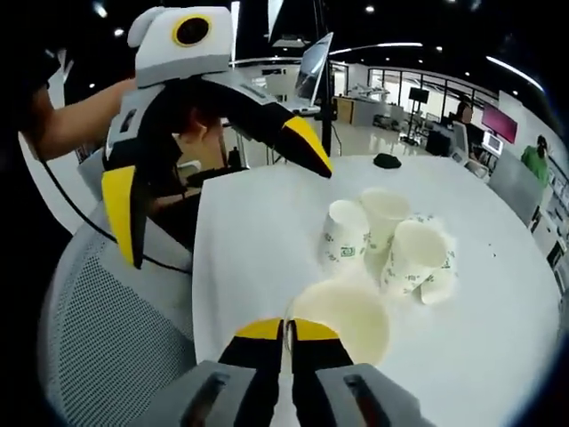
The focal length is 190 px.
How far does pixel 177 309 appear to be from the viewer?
0.208 metres

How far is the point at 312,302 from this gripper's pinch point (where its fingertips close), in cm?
0.9

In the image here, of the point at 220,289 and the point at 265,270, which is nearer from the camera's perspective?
the point at 220,289

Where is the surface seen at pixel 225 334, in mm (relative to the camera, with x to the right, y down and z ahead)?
(-71, 125, 188)

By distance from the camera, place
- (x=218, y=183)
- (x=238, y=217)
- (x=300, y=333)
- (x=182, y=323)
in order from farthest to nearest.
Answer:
(x=218, y=183), (x=238, y=217), (x=182, y=323), (x=300, y=333)

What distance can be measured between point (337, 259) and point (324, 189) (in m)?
0.223

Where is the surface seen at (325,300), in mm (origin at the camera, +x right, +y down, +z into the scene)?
(31, 54, 133)

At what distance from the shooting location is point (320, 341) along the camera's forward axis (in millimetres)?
79

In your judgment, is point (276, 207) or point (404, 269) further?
point (276, 207)

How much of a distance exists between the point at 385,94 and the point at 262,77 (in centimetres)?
359.7

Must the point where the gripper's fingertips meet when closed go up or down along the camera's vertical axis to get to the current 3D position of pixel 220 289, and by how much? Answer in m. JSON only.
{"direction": "down", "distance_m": 0.027}

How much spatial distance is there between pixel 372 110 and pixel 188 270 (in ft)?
17.031

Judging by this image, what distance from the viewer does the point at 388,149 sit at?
281.2 cm

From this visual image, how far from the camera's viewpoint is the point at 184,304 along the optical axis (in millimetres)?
223

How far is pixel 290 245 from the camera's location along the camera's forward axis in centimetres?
28.9

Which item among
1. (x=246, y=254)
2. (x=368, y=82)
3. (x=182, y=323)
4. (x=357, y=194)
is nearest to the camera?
(x=182, y=323)

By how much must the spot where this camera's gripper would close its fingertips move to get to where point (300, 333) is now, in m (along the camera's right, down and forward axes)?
(-0.003, 0.000, -0.038)

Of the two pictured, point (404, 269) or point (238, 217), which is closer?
point (404, 269)

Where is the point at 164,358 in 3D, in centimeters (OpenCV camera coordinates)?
(-14.5, 15.5, 15.0)

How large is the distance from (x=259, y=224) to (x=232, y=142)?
6.665ft

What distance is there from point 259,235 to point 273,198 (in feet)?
0.355

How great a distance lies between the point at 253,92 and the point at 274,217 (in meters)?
0.241

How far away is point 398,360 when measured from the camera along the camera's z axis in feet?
0.480

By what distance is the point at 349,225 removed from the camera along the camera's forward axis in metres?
0.195

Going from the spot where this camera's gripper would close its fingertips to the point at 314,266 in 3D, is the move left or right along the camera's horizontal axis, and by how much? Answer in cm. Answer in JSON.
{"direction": "right", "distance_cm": 2.9}

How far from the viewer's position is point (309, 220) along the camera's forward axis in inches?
13.08

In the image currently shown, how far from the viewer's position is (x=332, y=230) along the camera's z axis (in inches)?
8.32
